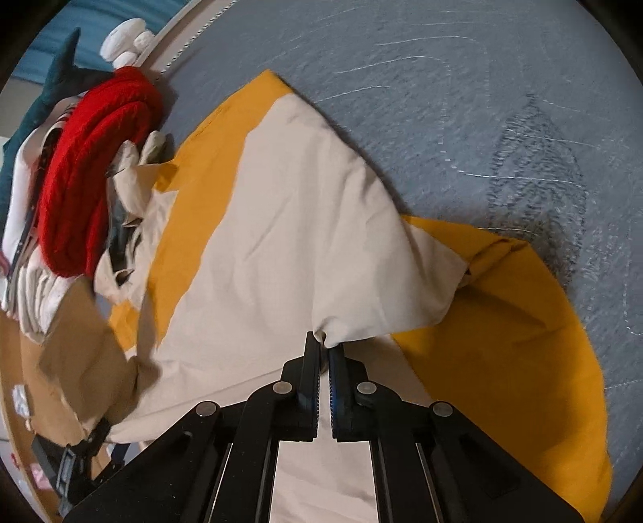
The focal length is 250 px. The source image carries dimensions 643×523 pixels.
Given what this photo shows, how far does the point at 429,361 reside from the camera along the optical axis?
0.11 meters

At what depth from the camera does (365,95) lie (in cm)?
15.3

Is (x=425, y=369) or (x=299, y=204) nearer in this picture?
(x=425, y=369)

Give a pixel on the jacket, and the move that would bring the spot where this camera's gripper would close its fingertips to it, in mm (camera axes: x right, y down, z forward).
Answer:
(281, 225), offset (-24, -63, 8)

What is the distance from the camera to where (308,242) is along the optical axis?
127 mm

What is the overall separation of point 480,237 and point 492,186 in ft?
0.13

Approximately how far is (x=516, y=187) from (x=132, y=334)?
432 mm

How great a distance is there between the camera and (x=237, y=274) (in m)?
0.16

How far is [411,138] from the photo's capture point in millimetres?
134

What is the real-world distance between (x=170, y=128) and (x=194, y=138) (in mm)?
194

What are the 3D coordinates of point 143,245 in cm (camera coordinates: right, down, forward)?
(-24.5, -3.7, 27.5)

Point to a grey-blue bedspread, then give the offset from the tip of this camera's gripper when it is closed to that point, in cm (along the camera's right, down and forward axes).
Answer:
[461,100], offset (9.3, -15.2, -1.2)

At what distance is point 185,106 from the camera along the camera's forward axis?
1.093 feet

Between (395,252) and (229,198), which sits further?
(229,198)

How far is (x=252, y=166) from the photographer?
15.0 cm

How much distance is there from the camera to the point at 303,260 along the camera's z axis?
128 mm

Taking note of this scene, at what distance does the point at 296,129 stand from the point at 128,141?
432 millimetres

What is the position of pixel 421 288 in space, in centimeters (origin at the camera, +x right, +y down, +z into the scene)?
(3.9, 0.6, 9.3)

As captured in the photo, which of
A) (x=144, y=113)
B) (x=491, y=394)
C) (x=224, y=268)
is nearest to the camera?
(x=491, y=394)
